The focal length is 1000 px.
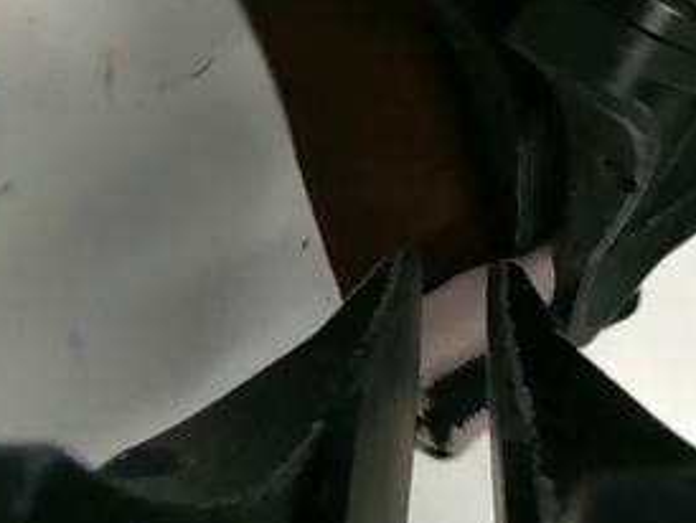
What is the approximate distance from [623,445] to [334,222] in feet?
0.49

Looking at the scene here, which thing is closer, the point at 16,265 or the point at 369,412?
the point at 369,412

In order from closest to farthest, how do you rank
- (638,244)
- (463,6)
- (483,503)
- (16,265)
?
(463,6), (16,265), (638,244), (483,503)

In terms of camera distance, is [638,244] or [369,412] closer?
[369,412]

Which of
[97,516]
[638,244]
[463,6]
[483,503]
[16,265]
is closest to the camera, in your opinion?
[97,516]

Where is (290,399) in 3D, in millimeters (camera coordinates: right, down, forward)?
(-5, 12, 93)

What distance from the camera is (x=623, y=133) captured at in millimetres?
151

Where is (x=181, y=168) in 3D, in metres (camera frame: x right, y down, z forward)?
(-0.033, -0.019, 0.206)

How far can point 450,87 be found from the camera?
227 millimetres

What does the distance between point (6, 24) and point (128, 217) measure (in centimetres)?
4.2

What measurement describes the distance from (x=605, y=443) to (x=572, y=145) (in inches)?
4.08

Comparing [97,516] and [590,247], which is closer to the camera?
[97,516]

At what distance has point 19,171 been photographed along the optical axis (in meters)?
0.19

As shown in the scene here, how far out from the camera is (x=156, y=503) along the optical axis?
0.04 m

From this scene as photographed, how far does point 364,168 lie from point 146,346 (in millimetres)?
60

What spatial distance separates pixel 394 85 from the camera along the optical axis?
222mm

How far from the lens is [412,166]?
22.7 cm

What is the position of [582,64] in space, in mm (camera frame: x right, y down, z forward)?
(33, -27, 134)

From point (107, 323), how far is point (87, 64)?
49mm

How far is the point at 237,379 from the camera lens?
8.45 inches

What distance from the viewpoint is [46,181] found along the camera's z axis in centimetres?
19.2

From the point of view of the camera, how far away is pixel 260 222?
0.708 ft

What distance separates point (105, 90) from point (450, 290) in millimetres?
85
